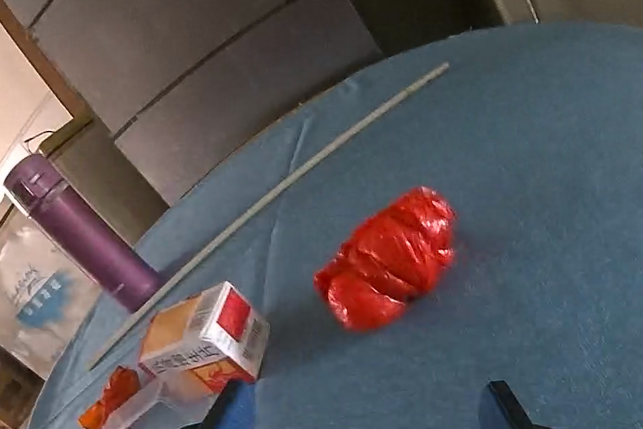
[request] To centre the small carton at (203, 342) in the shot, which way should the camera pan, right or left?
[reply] Left
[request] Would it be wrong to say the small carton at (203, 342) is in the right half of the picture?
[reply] Yes
